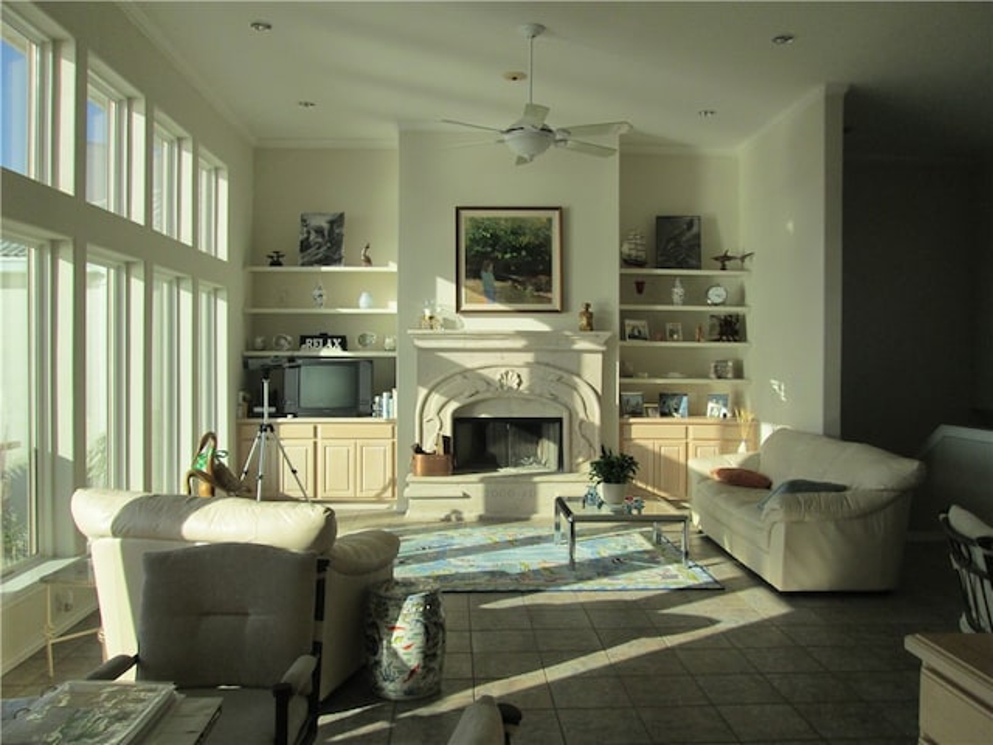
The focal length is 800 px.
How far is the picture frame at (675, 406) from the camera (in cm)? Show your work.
Opposite edges: (658, 405), (688, 405)
Physical size ≈ 32.3 cm
Size in pixels = 688 - 658 = 30 px
Depth = focal length * physical size / size in pixels = 800 * 32.3 / 30 = 861.3 cm
